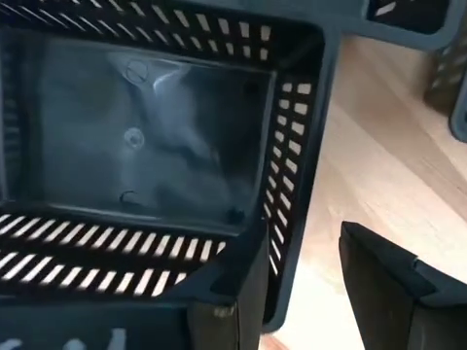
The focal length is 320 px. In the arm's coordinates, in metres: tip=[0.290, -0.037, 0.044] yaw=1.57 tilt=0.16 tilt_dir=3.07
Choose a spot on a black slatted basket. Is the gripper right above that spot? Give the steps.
Black slatted basket: at (147, 101)
Where the gripper would land: (307, 226)
Offset right in the picture ≈ -0.073 m
Offset up in the picture ≈ 0.045 m
Picture right, in the arm's axes = (cos(yaw), sin(yaw)) = (cos(1.57), sin(1.57)) = (0.001, 1.000)
Picture up, in the arm's axes = (-sin(yaw), cos(yaw)) = (-1.000, 0.001)
Move = offset right × picture right + offset up × picture up = -0.073 × (0.001, 1.000) + 0.045 × (-1.000, 0.001) = (-0.045, -0.073) m
New position = tip + move = (0.290, -0.037) + (-0.045, -0.073) = (0.245, -0.110) m
Length of the move = √((-0.045)² + (-0.073)²) = 0.086 m
Lined up (within 0.02 m)? 0.086 ≥ 0.02, so no
